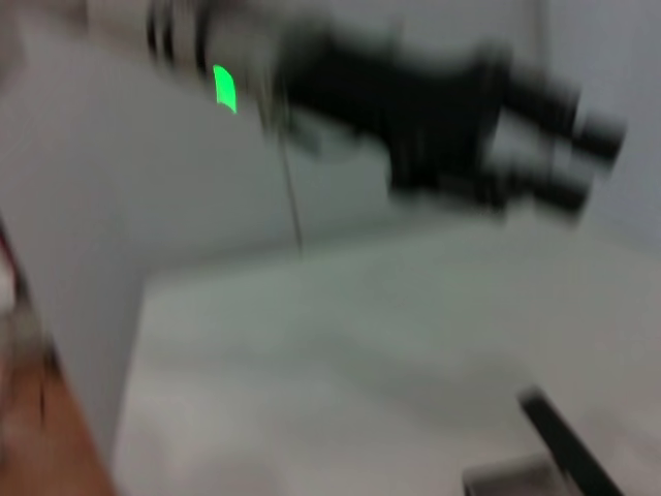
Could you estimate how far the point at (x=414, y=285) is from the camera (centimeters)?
73.1

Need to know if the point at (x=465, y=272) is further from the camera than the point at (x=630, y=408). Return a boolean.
true

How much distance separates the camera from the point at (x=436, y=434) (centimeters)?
49.6

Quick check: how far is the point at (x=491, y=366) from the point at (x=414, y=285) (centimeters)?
17.9

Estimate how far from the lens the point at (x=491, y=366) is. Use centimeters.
57.1

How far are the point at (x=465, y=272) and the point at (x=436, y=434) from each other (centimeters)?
27.7

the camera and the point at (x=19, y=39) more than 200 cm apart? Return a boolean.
false

